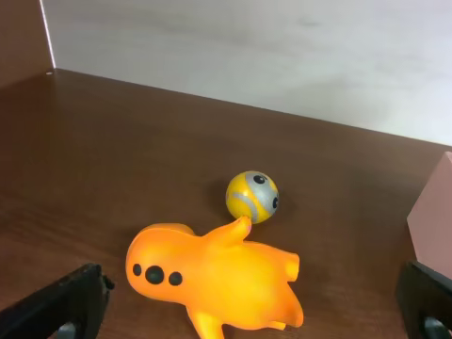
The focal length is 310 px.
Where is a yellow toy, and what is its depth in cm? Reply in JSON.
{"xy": [222, 274], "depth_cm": 22.2}
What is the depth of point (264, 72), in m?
0.585
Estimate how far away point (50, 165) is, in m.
0.387
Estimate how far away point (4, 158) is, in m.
0.385
